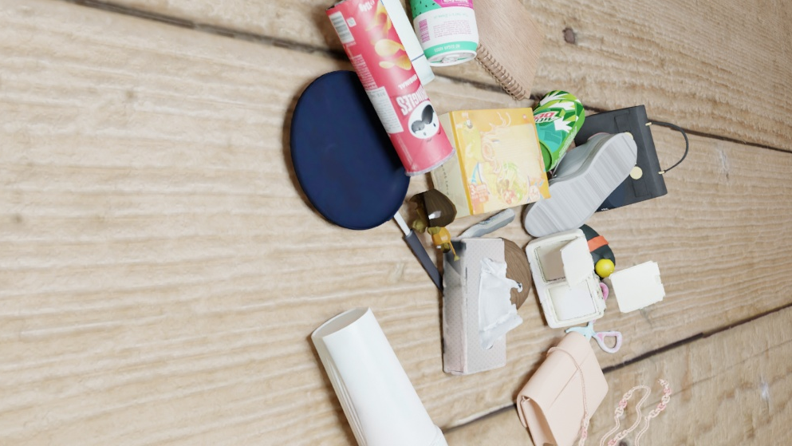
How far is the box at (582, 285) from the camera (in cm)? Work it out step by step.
Edge pixels: (536, 294), (657, 263)
Real size parallel to the image plane ≈ 18.7 cm
Apparent size = √((657 − 536)² + (294 − 263)²) = 125 px
Focal length ≈ 730 px
Depth = focal length × real size / apparent size = 730 × 18.7 / 125 = 109.2 cm
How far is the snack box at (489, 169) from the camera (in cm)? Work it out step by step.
Edge pixels: (429, 173), (546, 173)
Real size parallel to the image plane ≈ 16.9 cm
Apparent size = 546 − 429 = 117 px
Depth = focal length × real size / apparent size = 730 × 16.9 / 117 = 105.4 cm
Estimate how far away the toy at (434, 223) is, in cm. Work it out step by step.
Edge pixels: (414, 195), (455, 261)
Real size parallel to the image plane ≈ 10.1 cm
Apparent size = √((455 − 414)² + (261 − 195)²) = 78 px
Depth = focal length × real size / apparent size = 730 × 10.1 / 78 = 94.5 cm
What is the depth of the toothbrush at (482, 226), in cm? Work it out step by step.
Edge pixels: (456, 239), (515, 211)
Real size parallel to the image plane ≈ 9.5 cm
Apparent size = √((515 − 456)² + (239 − 211)²) = 65 px
Depth = focal length × real size / apparent size = 730 × 9.5 / 65 = 106.7 cm
